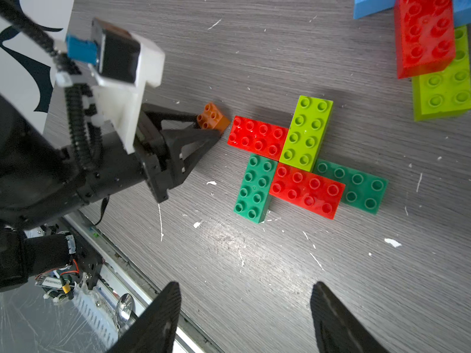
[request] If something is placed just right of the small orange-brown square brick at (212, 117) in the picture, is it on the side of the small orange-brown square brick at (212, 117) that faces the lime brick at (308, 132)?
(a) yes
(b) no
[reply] (a) yes
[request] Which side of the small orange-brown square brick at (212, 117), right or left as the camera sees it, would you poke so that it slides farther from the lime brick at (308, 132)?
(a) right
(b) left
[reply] (a) right
